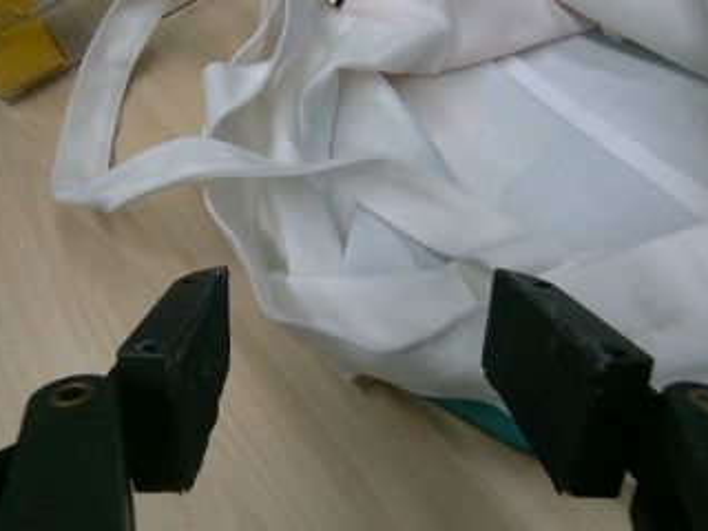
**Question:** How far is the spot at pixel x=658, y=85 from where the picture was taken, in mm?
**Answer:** 233 millimeters.

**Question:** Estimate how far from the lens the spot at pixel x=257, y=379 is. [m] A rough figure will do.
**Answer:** 0.18 meters.

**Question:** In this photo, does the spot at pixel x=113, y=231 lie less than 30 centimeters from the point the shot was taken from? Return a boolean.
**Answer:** True

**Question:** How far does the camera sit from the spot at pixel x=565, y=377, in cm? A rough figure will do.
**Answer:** 8 centimeters.

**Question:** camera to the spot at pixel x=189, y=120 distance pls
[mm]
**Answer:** 240 millimeters.

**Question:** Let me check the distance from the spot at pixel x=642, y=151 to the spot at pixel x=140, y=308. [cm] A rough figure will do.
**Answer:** 22 centimeters.

